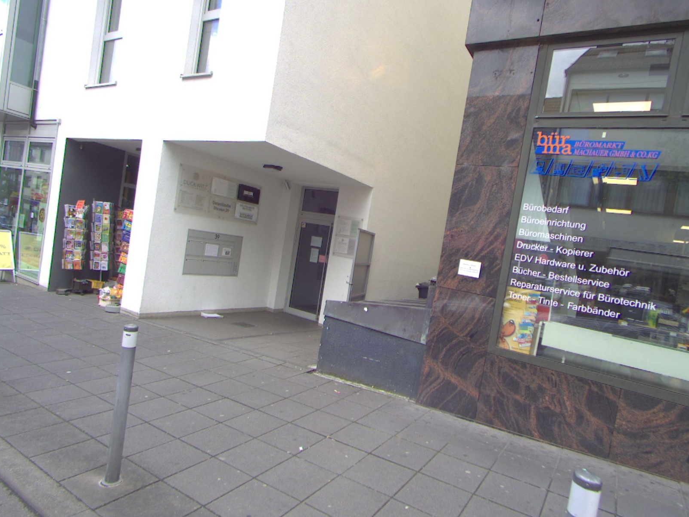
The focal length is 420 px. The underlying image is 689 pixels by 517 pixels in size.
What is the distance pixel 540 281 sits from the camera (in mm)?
3991

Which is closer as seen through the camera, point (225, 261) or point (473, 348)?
point (473, 348)

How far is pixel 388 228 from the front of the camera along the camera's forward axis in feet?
30.3

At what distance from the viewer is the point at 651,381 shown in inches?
151

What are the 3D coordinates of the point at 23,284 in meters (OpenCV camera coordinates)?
(-7.13, 0.55, 9.65)

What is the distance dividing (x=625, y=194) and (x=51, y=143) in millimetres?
12333

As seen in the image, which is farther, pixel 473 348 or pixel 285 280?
pixel 285 280

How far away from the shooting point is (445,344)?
4.22m

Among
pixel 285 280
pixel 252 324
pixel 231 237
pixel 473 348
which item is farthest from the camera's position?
pixel 285 280

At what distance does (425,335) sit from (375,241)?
450 cm

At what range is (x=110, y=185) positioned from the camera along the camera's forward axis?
383 inches

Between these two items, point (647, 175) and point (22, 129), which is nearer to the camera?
point (647, 175)

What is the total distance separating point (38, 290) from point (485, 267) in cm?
936

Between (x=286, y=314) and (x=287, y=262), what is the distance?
1.14 m

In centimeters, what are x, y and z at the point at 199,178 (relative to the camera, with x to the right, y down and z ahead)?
(-263, -140, 782)

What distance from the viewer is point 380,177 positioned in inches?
339

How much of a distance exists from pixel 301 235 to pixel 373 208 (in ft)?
7.06

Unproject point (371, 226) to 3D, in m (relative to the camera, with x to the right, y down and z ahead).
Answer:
(0.56, -0.62, 8.59)

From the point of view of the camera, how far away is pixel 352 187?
8.75 m

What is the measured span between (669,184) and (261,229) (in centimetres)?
717

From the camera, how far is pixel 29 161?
991cm

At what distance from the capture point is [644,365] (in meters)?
3.43

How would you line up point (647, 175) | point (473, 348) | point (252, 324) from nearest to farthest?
point (647, 175) → point (473, 348) → point (252, 324)
